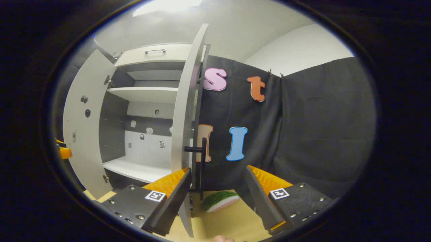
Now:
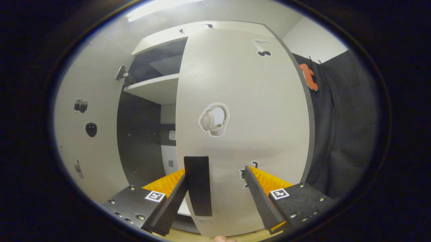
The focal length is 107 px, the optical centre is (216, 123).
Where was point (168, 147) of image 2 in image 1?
[129, 132]
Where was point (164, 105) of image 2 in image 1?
[131, 101]
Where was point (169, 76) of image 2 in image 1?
[132, 87]
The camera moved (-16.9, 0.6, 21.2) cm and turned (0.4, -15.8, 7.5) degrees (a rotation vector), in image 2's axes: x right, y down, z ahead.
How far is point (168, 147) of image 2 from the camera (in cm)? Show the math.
In image 1: (129, 132)
Lens distortion: too large to triangulate
Depth ≈ 47.4 cm
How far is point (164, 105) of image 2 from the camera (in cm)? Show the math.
In image 1: (131, 101)
Lens distortion: too large to triangulate
Depth ≈ 47.6 cm
